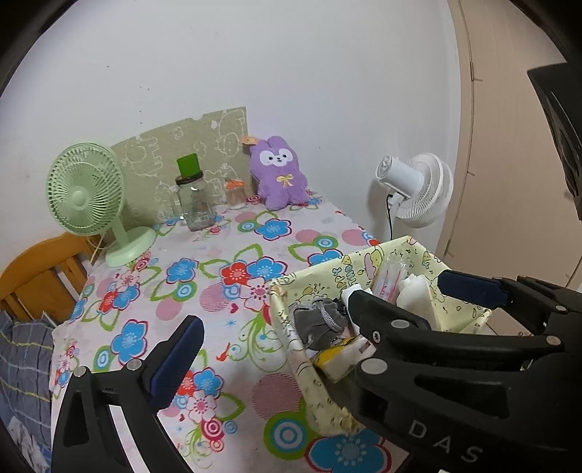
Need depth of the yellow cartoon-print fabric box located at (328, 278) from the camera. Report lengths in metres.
0.242 m

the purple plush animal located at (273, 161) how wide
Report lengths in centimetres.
11.7 cm

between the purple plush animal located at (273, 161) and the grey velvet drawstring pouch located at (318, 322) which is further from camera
The purple plush animal

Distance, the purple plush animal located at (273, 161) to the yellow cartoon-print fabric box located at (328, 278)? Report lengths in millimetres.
421 mm

